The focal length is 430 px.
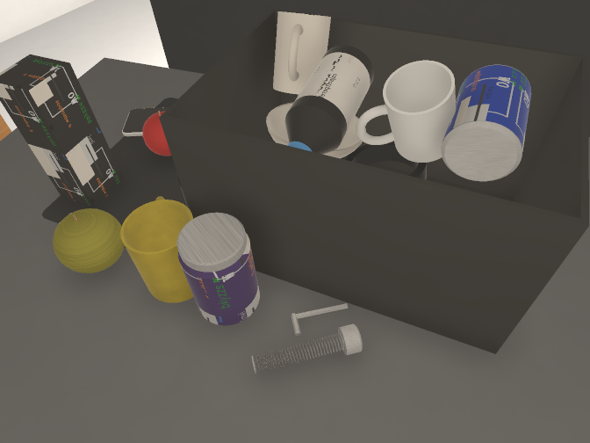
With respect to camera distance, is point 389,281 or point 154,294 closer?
point 389,281

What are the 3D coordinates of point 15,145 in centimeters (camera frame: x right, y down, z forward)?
(-49.4, -13.4, 76.5)

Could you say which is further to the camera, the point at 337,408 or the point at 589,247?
the point at 589,247

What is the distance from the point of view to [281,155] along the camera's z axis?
392 mm

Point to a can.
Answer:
(488, 124)

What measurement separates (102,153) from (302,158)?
38.6cm

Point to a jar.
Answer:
(219, 267)

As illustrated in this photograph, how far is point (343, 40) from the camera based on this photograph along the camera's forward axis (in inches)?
22.19

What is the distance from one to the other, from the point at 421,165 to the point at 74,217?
41.5cm

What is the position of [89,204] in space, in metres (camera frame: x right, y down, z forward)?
(-0.311, -0.026, 0.654)

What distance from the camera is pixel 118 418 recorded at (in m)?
0.45

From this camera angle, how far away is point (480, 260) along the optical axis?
1.263 feet

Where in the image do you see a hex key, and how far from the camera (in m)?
(313,313), 0.518 m

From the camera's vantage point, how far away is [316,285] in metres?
0.53

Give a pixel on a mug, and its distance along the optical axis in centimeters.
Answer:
[156,236], 55.2 centimeters

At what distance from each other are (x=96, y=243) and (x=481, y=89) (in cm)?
46.8

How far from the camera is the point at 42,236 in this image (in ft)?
2.04

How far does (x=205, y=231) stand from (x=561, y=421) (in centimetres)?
40.9

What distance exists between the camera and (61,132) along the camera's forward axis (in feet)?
1.84

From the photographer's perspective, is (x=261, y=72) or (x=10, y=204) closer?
(x=261, y=72)

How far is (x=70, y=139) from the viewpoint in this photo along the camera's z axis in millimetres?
577
